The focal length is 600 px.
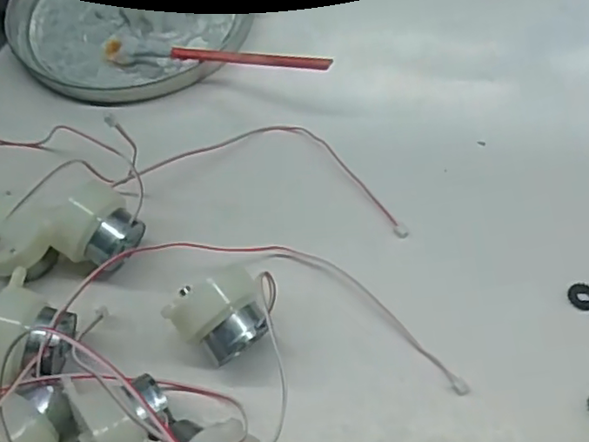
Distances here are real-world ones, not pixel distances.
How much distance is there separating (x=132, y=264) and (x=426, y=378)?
0.406ft

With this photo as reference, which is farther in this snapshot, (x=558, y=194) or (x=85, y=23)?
(x=85, y=23)

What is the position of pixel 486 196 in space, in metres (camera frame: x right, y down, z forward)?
(0.081, -0.011, 0.256)

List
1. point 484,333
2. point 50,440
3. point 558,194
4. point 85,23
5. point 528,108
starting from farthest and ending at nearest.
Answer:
point 85,23 > point 528,108 > point 558,194 > point 484,333 > point 50,440

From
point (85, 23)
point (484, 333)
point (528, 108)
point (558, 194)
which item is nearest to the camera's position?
point (484, 333)

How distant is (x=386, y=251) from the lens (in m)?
0.242

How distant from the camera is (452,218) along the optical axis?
0.250m

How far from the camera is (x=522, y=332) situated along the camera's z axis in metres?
0.223

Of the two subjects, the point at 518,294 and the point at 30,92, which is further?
the point at 30,92

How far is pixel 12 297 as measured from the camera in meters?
0.209

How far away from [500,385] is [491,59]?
16.4 centimetres

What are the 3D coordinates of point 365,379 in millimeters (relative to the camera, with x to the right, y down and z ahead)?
(26, 57, 216)

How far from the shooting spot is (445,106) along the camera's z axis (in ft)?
0.929

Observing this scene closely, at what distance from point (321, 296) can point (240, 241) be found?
0.041m

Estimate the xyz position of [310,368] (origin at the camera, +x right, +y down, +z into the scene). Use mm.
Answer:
(6, 53, 217)

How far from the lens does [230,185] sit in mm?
265

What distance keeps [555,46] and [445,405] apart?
7.50 inches

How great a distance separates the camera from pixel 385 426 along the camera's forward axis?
0.208 meters

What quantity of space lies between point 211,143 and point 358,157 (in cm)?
6.7

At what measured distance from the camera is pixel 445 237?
0.246m

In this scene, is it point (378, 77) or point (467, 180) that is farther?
point (378, 77)

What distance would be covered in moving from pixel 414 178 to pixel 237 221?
78 millimetres

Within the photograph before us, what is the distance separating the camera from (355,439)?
0.205m
